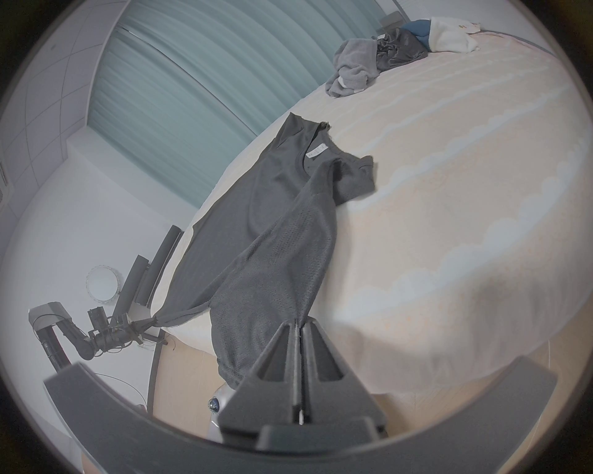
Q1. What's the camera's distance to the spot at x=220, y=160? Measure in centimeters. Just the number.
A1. 171.0

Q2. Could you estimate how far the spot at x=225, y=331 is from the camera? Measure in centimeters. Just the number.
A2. 13.5

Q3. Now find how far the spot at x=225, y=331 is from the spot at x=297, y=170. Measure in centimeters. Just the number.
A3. 22.0

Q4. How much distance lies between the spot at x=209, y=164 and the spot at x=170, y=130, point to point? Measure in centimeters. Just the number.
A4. 64.6

